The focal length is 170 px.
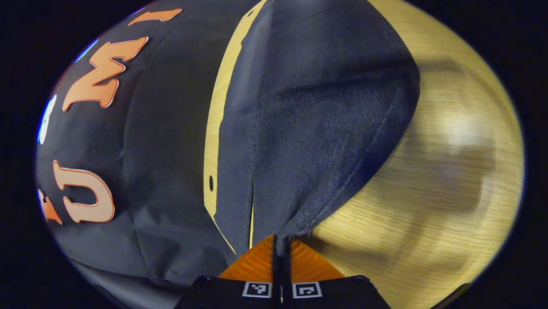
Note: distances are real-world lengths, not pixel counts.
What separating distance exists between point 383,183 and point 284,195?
0.084 meters

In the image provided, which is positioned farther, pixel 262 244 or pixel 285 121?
pixel 285 121

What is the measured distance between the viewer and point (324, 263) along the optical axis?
0.071 meters

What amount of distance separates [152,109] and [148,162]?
208mm

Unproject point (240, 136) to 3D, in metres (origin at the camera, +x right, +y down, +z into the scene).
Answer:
(-0.047, -0.029, 0.223)

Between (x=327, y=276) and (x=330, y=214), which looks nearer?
(x=327, y=276)

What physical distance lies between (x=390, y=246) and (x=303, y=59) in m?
0.174

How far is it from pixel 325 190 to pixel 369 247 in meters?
0.058

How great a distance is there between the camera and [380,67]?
0.067 m

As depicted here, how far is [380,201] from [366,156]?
3.3 centimetres

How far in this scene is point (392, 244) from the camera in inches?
2.56

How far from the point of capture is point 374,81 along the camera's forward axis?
7.4cm

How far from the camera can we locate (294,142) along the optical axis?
0.132 m

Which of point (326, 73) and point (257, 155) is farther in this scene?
point (257, 155)

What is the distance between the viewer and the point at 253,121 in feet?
0.618

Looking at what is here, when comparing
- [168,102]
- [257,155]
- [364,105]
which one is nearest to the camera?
[364,105]

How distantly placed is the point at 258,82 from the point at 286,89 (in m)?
0.062

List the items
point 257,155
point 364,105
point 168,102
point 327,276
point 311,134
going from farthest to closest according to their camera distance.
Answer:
point 168,102
point 257,155
point 311,134
point 364,105
point 327,276

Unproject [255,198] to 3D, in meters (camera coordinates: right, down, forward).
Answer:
(-0.023, 0.059, 0.186)

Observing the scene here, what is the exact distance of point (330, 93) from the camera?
0.103m

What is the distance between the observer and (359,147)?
85 millimetres

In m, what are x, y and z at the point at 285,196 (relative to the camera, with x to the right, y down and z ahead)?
(0.010, 0.042, 0.138)

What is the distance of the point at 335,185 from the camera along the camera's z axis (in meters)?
0.098
